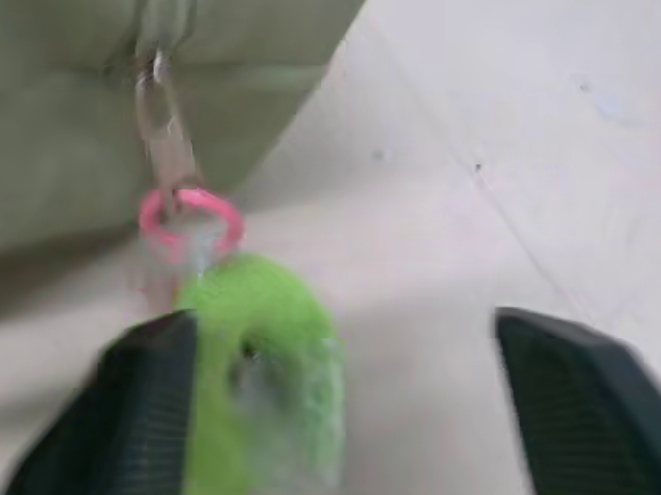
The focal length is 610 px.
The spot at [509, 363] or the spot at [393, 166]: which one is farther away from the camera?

the spot at [393, 166]

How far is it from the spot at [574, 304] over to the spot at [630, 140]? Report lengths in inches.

5.6in

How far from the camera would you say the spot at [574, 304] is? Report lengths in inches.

9.7in

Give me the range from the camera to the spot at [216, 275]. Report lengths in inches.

4.9in

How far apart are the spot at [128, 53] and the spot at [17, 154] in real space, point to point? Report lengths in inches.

1.1in

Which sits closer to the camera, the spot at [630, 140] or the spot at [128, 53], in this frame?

the spot at [128, 53]

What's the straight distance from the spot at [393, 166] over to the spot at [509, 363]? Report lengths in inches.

5.9in

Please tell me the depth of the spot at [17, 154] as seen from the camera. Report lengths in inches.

4.2in

